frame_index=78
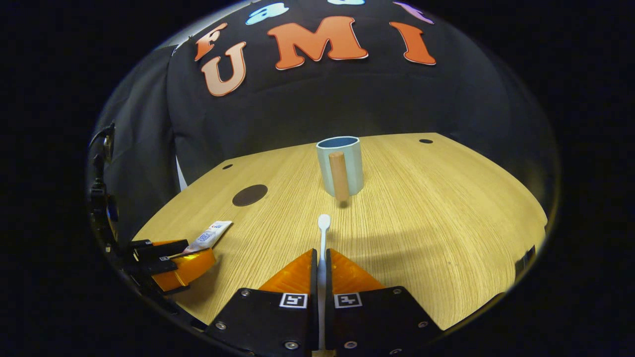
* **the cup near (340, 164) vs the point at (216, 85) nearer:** the cup near (340, 164)
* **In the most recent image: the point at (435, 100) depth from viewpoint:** 0.435 metres
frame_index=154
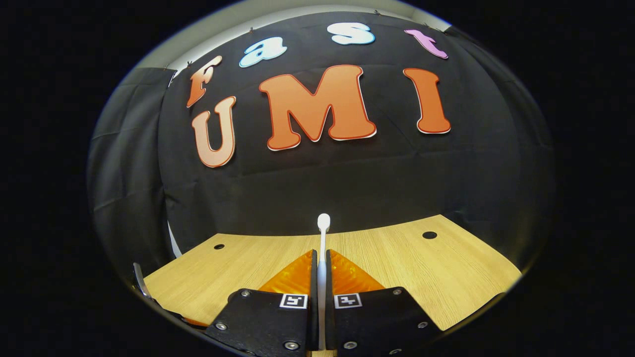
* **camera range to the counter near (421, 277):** 0.245 metres
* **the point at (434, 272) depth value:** 0.241 metres
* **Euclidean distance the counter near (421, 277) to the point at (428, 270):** 0.032 metres
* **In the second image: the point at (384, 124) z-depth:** 0.428 metres
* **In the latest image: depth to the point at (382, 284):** 0.273 metres
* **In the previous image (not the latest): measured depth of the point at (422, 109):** 0.481 metres
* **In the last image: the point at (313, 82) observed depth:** 0.407 metres
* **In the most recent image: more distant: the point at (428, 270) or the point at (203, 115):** the point at (203, 115)
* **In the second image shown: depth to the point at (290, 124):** 0.464 metres
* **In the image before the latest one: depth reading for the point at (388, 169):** 0.342 metres
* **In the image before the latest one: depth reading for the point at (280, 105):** 0.557 metres
